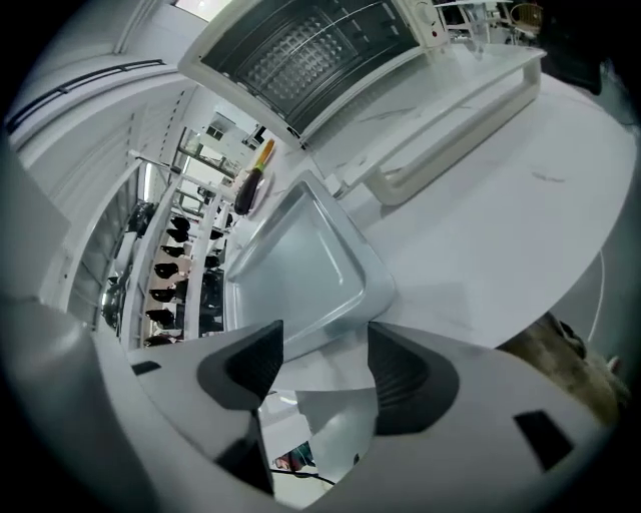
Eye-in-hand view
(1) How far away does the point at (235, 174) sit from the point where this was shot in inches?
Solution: about 161.1 inches
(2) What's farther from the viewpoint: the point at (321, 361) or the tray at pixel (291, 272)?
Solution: the tray at pixel (291, 272)
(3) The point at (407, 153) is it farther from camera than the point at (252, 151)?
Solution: nope
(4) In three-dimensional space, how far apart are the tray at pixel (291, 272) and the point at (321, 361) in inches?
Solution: about 4.5 inches
